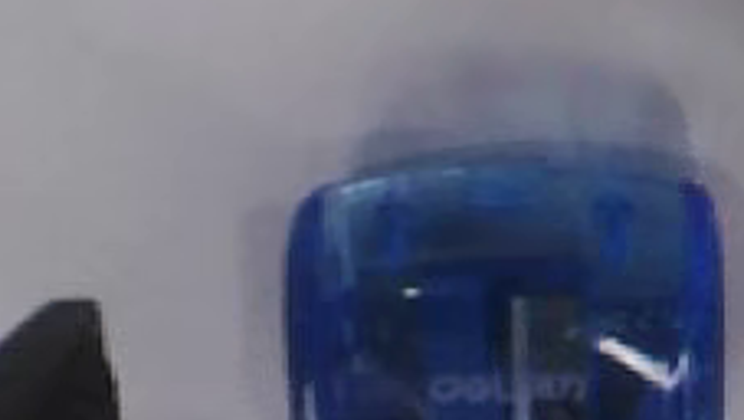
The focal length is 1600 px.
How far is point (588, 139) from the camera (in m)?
0.142
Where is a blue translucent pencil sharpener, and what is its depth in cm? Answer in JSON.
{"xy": [499, 313], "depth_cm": 13.0}
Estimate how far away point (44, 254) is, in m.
0.147
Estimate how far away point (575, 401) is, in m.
0.130
